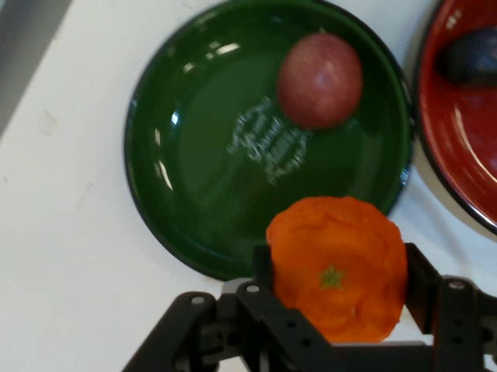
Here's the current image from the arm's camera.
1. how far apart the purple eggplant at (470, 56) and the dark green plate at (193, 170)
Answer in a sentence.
It's about 0.222 metres.
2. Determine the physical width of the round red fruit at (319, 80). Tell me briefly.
About 0.059 metres across.
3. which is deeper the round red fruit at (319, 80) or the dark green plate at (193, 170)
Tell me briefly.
Probably the dark green plate.
